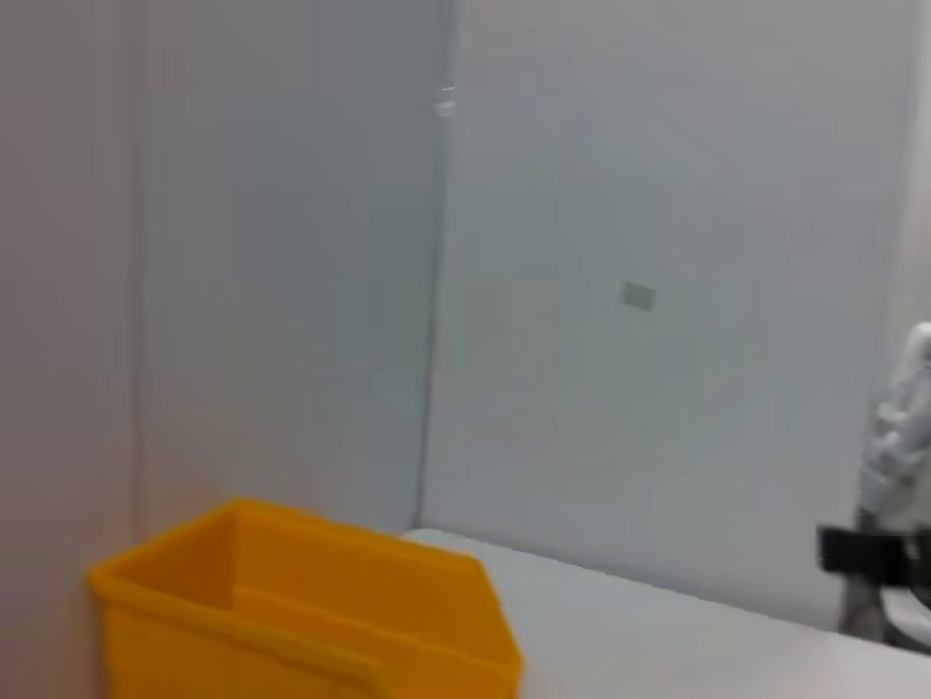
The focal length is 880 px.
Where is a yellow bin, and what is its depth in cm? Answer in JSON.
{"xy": [259, 600], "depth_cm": 59.7}
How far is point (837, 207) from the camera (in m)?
0.745
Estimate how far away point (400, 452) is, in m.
0.868
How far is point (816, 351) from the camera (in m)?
0.765
